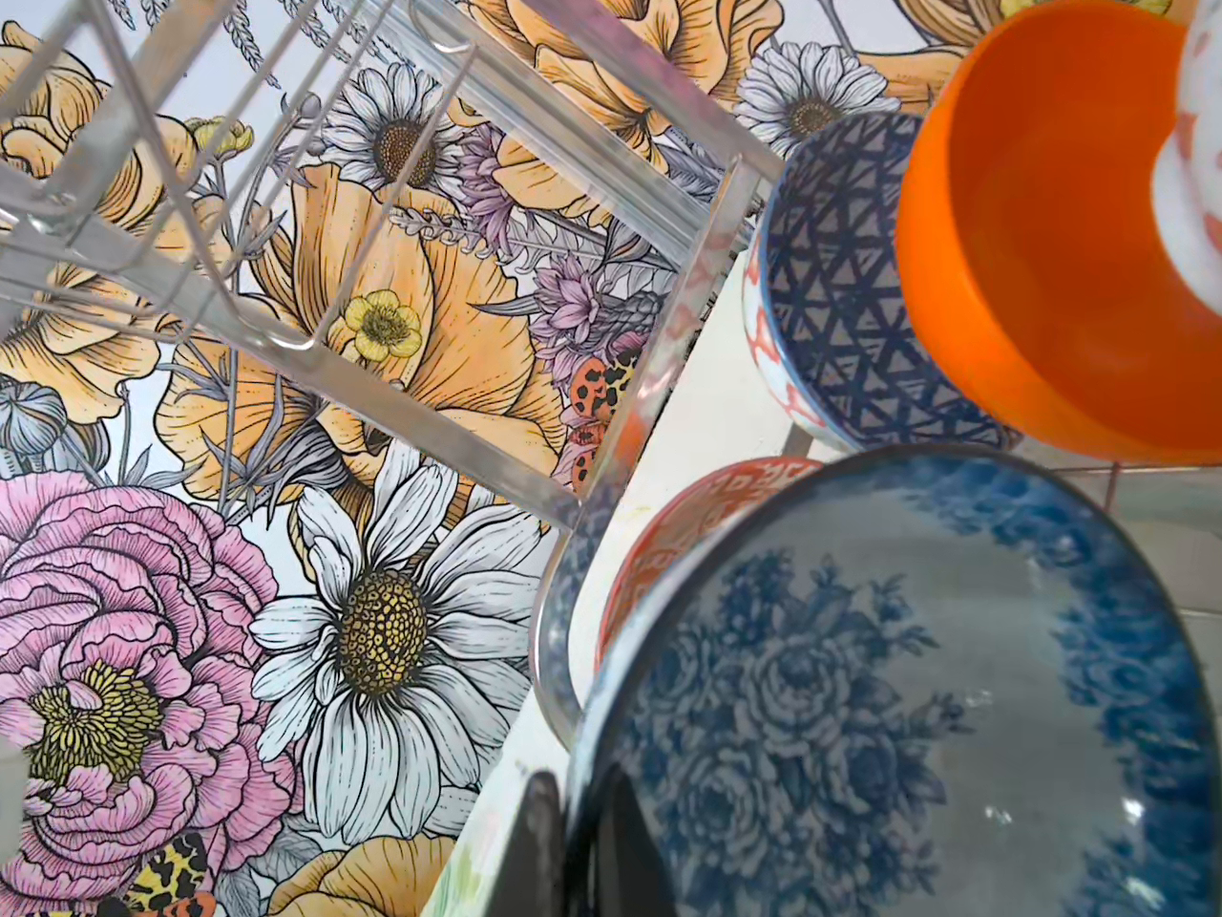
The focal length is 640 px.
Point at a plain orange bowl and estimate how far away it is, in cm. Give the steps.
Position in the image: (1069, 383)
Endpoints: (989, 34), (1164, 462)
Size in the image = √((1164 − 989)² + (462 − 34)²) = 462 px
True size ≈ 10.3 cm
Depth = focal length × true size ÷ size in the image = 640 × 10.3 ÷ 462 = 14.3 cm
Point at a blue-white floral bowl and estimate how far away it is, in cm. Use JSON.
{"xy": [949, 852], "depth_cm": 12.9}
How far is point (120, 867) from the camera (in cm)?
52.0
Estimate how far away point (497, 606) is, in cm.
61.1
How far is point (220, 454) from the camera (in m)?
0.53
